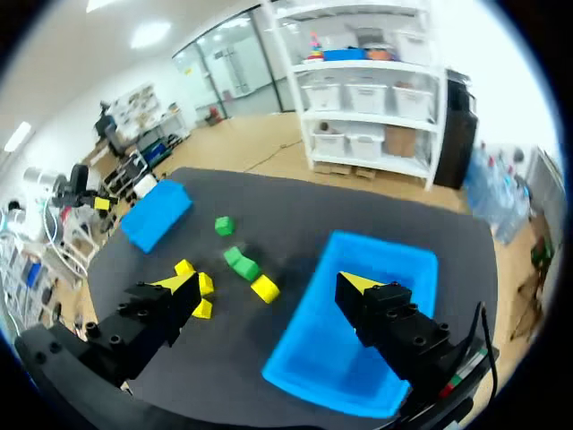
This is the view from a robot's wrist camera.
(1) How much farther off is the point at 144,189 than the cubes at 240,262?
(A) 3896 mm (B) 2678 mm (C) 5668 mm (D) 1841 mm
Solution: D
(2) Looking from the camera, how much further away is the point at 406,82 than the point at 204,201?
(A) 354 mm (B) 503 mm
Solution: A
(3) Please tell me the depth of the point at 205,184 as seen from the camera.
(A) 624 mm (B) 410 mm
Solution: A
(4) Not the pixel distance, the real one: how far is the cubes at 240,262 from the point at 205,184?
(A) 205 mm (B) 389 mm (C) 740 mm
Solution: B
(5) Please tell me the depth of the point at 326,339 as seen from the camera.
(A) 220 mm (B) 124 mm
Solution: A
(6) Checking: how far is the point at 146,138 from my camera right now?
(A) 3176 mm (B) 319 mm (C) 687 mm (D) 1477 mm
Solution: A
(7) Give me the depth of the point at 164,185.
(A) 596 mm (B) 5692 mm (C) 1265 mm (D) 2683 mm
Solution: A
